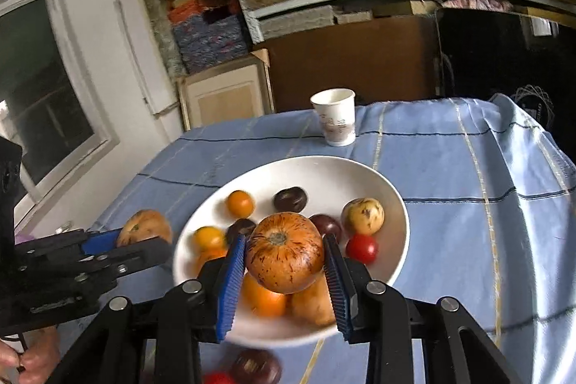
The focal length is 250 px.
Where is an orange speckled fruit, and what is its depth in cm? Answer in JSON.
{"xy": [285, 251], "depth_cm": 10.8}
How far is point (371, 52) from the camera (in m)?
1.028
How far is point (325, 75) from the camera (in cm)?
117.5
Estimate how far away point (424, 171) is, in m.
0.313
